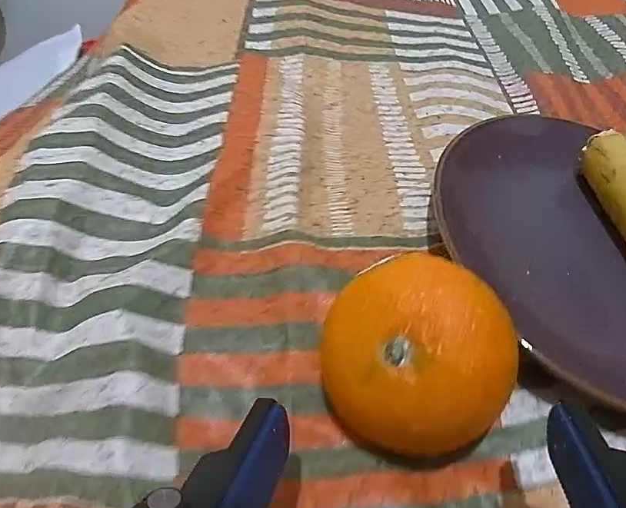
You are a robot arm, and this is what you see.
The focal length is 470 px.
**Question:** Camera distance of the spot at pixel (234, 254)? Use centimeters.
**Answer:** 20.1 cm

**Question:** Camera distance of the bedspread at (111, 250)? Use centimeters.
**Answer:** 20.2 cm

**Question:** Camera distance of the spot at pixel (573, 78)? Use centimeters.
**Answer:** 32.3 cm

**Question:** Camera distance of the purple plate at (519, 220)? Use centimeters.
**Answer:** 21.1 cm

